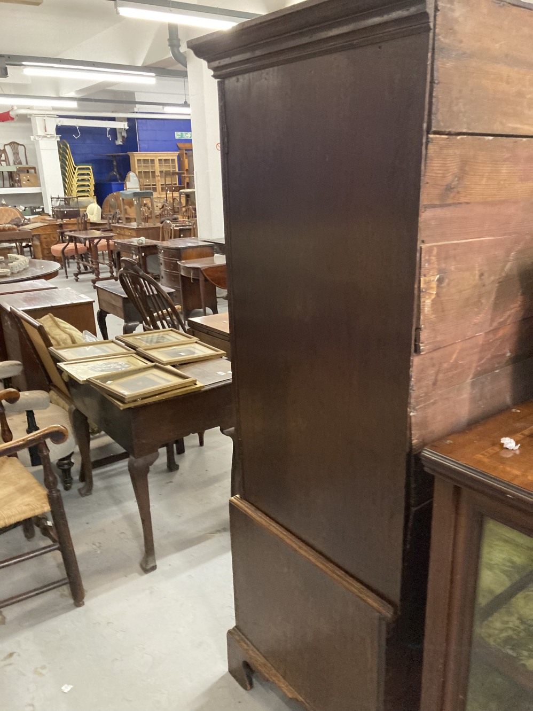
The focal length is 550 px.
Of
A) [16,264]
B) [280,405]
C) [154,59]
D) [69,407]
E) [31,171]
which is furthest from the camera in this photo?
[31,171]

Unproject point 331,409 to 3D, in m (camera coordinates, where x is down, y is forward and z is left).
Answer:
(0.11, 1.09, -0.13)

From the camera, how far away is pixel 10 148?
14148mm

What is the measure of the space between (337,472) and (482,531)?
31cm

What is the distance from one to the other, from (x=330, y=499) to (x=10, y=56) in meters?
8.53

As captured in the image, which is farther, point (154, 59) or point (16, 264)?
point (154, 59)

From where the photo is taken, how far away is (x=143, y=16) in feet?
17.1

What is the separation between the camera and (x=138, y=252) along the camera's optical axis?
6.63 metres

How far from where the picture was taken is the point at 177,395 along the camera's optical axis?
6.56 ft

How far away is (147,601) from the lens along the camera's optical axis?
6.47ft

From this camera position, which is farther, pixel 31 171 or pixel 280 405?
pixel 31 171

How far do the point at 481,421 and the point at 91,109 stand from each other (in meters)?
15.2

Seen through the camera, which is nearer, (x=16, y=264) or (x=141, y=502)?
(x=141, y=502)

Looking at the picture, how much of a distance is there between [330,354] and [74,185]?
14998 mm

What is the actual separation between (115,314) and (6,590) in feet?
8.78

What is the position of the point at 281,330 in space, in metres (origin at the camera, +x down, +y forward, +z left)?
(-0.05, 1.17, -0.03)

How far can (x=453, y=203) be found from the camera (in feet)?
2.81

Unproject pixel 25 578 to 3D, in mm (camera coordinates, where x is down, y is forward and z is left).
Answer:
(853, 2090, 924)

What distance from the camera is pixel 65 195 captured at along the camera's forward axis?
1420cm

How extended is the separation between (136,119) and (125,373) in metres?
14.5

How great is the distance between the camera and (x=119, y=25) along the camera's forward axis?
7781 millimetres

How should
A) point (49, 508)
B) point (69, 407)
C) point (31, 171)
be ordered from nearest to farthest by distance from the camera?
1. point (49, 508)
2. point (69, 407)
3. point (31, 171)

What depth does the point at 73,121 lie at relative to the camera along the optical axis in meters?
13.9
